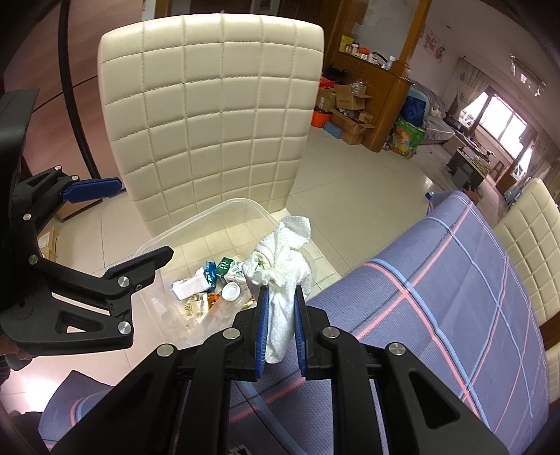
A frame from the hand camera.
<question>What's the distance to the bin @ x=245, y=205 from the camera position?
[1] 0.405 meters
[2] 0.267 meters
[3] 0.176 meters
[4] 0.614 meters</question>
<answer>[1]</answer>
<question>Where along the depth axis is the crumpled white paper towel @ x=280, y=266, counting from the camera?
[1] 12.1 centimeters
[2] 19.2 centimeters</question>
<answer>[1]</answer>
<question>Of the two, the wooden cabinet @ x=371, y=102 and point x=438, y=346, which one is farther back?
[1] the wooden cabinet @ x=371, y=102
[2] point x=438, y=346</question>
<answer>[1]</answer>
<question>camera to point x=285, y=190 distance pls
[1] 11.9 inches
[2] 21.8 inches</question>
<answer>[2]</answer>
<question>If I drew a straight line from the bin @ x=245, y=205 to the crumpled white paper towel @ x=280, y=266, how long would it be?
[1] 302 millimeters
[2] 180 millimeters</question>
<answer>[1]</answer>
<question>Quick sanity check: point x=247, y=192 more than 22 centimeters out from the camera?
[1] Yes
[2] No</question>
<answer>[1]</answer>
